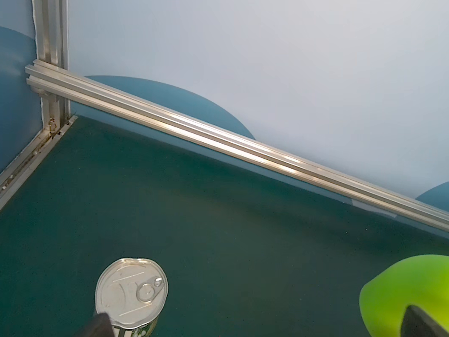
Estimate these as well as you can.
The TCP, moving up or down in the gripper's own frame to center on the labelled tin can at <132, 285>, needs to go 17 cm down.
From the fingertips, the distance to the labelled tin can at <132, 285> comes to 27 cm.
